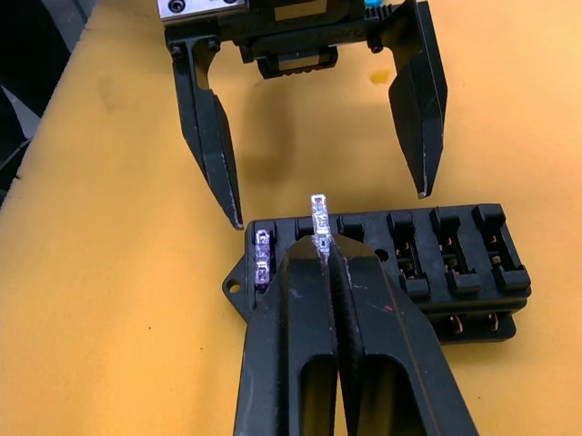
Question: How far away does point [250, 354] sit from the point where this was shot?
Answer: From the lens, point [250, 354] is about 61 mm away.

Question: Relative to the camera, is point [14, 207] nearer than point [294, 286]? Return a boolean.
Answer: False

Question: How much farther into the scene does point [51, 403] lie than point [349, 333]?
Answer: Seen from the camera, point [51, 403] lies further off than point [349, 333] by about 62 mm.

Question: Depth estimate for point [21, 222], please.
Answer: Measured from the camera, point [21, 222] is 164 mm away.

